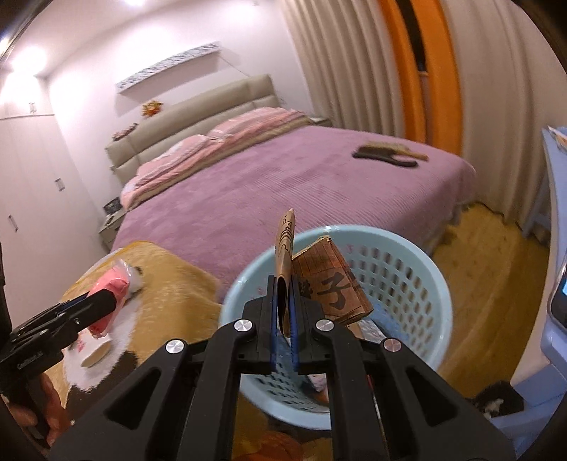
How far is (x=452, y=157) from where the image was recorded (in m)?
0.737

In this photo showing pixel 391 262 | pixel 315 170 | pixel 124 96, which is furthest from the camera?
pixel 124 96

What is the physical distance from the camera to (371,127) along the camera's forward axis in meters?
1.721

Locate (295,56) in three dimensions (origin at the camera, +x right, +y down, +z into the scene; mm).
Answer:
(145, -2130, 2050)

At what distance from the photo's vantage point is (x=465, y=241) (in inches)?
36.67

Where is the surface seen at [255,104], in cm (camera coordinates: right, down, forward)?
(-29.8, -133.9, 202.1)

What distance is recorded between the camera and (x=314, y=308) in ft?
0.304

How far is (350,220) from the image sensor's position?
1.957 ft

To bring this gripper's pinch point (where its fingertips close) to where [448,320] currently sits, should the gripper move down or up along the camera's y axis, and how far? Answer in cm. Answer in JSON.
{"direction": "down", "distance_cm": 5.3}

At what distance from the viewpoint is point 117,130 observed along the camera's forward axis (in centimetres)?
160.9

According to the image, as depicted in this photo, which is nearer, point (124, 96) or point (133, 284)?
point (133, 284)

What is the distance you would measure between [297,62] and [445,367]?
3.057 meters

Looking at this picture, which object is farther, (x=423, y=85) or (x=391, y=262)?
(x=423, y=85)

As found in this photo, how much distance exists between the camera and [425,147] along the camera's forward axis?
845 mm

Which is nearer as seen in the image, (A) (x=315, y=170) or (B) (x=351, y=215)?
(B) (x=351, y=215)

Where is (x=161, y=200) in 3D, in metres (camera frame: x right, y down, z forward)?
(-0.801, -0.196, 1.262)

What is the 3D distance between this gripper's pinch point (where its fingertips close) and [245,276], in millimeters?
173

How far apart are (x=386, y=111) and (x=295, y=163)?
3.628 ft

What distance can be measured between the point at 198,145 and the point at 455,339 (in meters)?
1.969

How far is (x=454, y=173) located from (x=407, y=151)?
0.793ft

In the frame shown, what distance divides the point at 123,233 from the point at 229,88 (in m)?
1.735

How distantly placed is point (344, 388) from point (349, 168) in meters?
0.894

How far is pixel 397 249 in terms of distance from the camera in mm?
264

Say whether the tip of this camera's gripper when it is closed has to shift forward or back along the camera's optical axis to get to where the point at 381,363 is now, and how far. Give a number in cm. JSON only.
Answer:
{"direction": "back", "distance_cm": 6.8}

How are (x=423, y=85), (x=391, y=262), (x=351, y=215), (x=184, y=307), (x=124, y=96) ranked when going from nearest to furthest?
1. (x=184, y=307)
2. (x=391, y=262)
3. (x=351, y=215)
4. (x=423, y=85)
5. (x=124, y=96)

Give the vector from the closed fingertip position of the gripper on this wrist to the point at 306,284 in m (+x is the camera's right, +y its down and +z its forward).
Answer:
(0.014, 0.000, 0.015)

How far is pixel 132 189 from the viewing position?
1.385 meters
